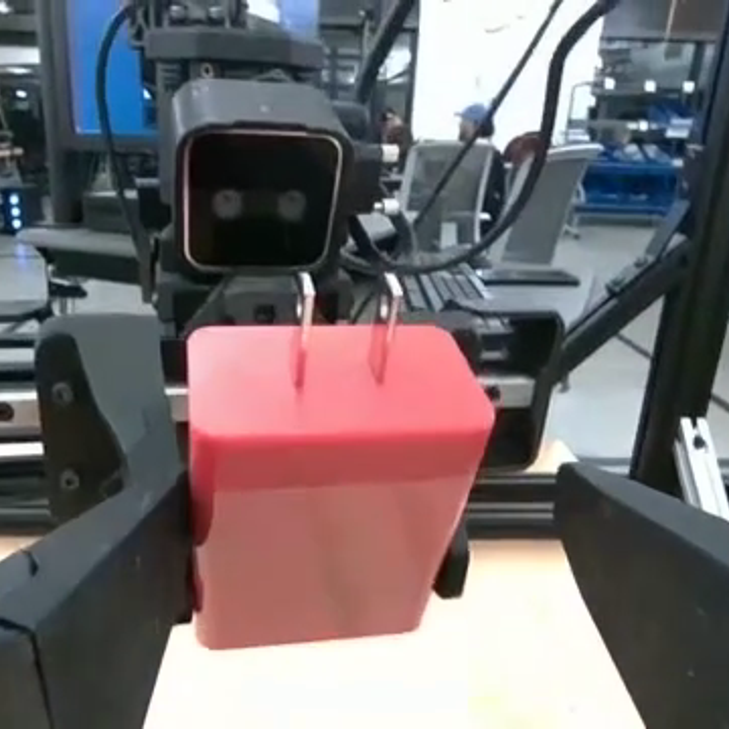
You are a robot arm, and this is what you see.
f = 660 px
Say whether I should move up or down, in my camera's view, to point at the red block at (335,452).
Up
